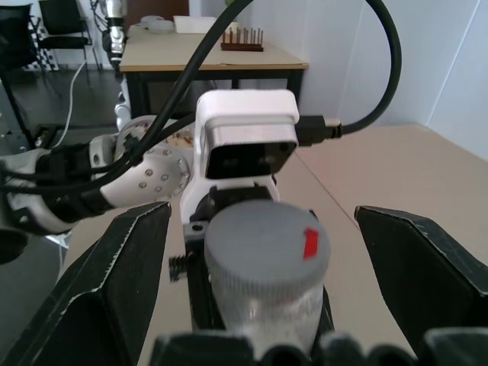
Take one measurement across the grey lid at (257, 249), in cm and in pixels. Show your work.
True span ~ 4.4 cm
Edges: (205, 249), (329, 249)
Apparent span = 329 - 205 = 124 px
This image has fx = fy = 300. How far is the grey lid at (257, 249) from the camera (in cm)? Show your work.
Depth = focal length * true span / apparent span = 300 * 4.4 / 124 = 10.6 cm
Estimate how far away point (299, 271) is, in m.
0.098
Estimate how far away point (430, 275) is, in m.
0.068
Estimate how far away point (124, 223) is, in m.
0.075
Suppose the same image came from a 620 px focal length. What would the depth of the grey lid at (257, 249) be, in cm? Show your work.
Depth = focal length * true span / apparent span = 620 * 4.4 / 124 = 22.0 cm
